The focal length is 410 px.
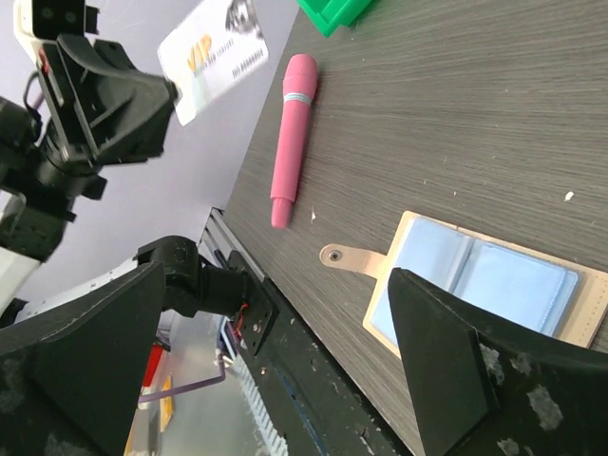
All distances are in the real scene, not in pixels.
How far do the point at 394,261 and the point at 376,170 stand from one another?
105mm

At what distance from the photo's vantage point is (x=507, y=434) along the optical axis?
0.244ft

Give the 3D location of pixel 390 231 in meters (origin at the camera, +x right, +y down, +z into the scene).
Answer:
(0.074, 0.003, 0.356)

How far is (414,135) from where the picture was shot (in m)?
0.36

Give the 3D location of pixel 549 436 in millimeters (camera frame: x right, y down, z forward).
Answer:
(38, 32, 65)

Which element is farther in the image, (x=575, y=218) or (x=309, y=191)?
(x=309, y=191)

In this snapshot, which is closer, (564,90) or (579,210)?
(579,210)

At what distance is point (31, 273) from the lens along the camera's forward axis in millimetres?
423

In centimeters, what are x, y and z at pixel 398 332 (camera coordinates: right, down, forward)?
(3.2, 3.5, 14.1)

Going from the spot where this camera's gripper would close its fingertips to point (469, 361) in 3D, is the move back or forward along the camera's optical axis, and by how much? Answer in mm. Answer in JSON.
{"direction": "back", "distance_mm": 61}

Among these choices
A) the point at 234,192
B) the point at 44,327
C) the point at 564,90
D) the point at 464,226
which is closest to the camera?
the point at 44,327

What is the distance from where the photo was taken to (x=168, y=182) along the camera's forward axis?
2.547ft

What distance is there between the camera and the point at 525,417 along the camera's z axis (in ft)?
0.23

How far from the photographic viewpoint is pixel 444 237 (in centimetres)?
29.3

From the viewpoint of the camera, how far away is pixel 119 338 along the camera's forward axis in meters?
0.11

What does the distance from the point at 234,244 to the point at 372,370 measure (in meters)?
0.39

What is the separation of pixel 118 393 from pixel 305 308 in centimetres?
33.9

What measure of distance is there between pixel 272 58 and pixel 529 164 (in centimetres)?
59.6

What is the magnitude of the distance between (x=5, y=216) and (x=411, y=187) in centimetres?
37.3

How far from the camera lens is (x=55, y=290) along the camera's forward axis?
2.464ft

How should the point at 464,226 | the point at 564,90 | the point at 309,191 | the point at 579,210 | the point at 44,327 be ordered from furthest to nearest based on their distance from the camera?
the point at 309,191 > the point at 464,226 > the point at 564,90 > the point at 579,210 > the point at 44,327

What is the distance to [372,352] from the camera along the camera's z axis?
1.098ft

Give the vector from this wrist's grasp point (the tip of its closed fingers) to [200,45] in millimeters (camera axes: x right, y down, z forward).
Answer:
(-50, -127, 94)

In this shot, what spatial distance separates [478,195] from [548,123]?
0.195ft

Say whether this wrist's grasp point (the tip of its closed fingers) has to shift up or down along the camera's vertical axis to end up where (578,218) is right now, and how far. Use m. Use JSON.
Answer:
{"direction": "up", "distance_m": 0.022}

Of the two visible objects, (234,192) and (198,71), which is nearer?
(198,71)

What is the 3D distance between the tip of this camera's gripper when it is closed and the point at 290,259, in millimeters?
348
